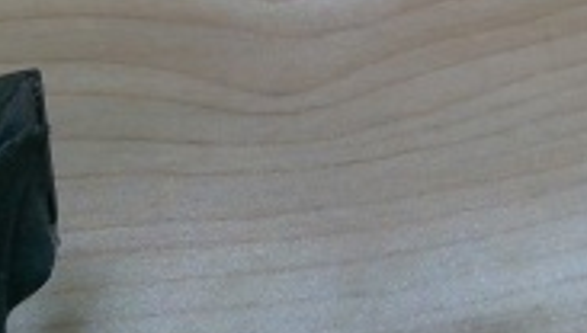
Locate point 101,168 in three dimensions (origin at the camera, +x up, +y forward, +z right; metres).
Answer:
(0.000, 0.122, -0.034)

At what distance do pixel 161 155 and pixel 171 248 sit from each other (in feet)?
0.06

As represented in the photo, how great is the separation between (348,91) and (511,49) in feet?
0.13

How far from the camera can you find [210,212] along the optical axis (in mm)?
121

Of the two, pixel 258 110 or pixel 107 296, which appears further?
pixel 258 110

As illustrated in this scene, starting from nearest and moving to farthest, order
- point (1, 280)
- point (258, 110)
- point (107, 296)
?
point (1, 280), point (107, 296), point (258, 110)

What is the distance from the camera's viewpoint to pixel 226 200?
0.12 meters

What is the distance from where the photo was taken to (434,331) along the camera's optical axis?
0.377 ft

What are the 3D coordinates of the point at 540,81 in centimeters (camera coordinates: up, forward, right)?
(1.8, 14.4, 5.1)

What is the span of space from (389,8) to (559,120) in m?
0.04

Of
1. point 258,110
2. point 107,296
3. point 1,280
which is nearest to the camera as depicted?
point 1,280

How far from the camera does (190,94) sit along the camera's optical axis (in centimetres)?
13.2

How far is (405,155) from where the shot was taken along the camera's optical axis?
13.1 centimetres

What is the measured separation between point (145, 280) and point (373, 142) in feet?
0.16

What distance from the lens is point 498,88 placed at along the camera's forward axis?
0.14 meters

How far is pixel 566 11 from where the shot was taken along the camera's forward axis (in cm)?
15.5

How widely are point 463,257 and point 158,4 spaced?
78 millimetres

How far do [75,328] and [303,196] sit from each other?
0.140 ft

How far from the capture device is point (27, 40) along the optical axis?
0.13m

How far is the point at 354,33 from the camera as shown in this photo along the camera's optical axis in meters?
0.14

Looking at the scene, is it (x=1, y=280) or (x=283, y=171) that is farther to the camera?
(x=283, y=171)

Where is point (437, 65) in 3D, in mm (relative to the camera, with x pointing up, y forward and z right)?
(21, 143, 30)
